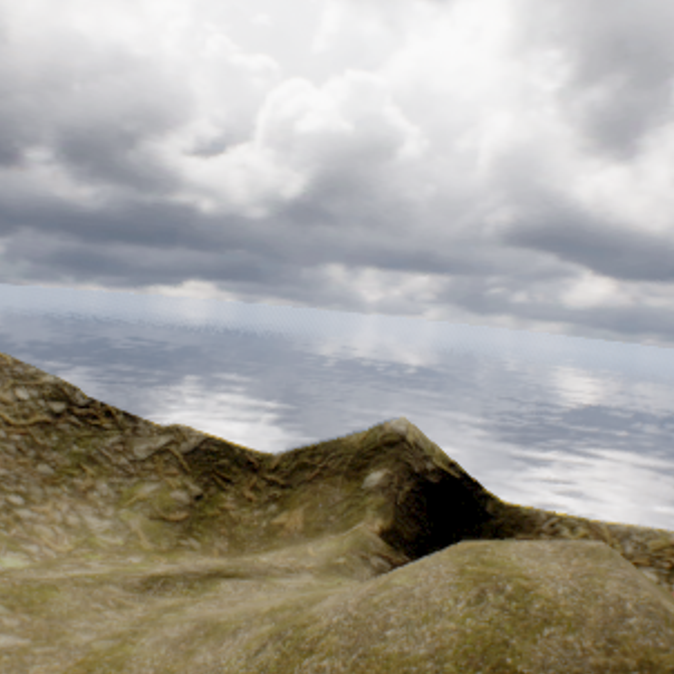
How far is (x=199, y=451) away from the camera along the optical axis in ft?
106

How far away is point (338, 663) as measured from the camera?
31.9ft

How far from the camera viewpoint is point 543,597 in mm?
10198

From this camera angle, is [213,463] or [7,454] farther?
[213,463]

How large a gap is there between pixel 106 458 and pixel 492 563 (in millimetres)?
23083

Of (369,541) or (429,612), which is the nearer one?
(429,612)

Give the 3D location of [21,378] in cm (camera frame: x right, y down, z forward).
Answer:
(-1506, 204, 3268)

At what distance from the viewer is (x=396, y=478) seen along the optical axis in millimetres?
29470

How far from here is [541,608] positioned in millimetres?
9981

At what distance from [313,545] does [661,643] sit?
1784cm

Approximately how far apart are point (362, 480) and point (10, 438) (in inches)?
589

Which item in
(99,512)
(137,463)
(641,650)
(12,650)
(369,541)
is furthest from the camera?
(137,463)

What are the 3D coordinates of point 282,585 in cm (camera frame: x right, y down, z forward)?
(-150, 644, 1853)

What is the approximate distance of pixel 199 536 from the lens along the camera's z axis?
2810cm

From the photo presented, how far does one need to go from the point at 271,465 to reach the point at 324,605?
2089 centimetres

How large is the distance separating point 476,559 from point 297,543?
16.8m

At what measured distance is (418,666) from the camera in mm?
9284

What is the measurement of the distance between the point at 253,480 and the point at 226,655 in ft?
67.5

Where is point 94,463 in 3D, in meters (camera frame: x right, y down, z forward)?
(-10.58, 5.53, 30.24)

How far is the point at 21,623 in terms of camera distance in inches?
525

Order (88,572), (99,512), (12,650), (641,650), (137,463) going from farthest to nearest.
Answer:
(137,463), (99,512), (88,572), (12,650), (641,650)

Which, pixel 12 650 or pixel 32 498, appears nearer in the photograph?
pixel 12 650

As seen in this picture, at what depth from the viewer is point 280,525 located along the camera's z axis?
2891 cm
